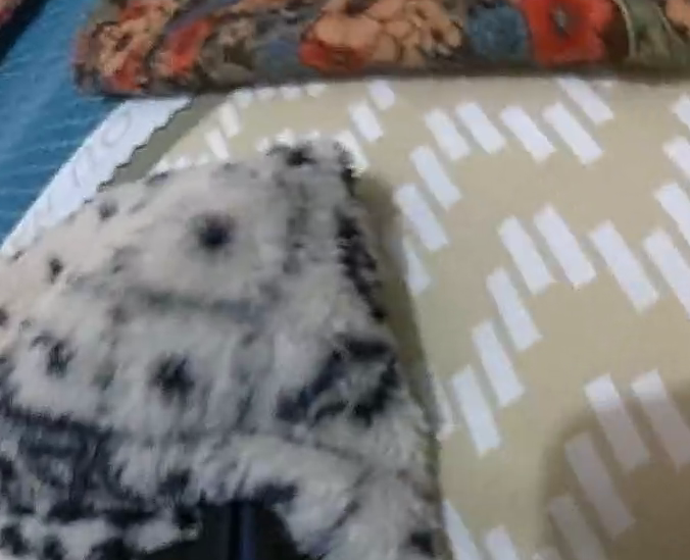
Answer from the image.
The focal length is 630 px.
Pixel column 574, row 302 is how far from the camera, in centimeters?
Pixel column 574, row 302 sits about 9.9 centimeters away.
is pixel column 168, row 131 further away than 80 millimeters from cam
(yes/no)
yes
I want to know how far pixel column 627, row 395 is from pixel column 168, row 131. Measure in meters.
About 0.146 meters.
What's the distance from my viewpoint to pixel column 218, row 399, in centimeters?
I'd say 10.8 centimeters.
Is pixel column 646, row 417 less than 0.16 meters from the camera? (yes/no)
yes
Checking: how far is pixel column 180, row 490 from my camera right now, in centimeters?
Around 10.6 centimeters.
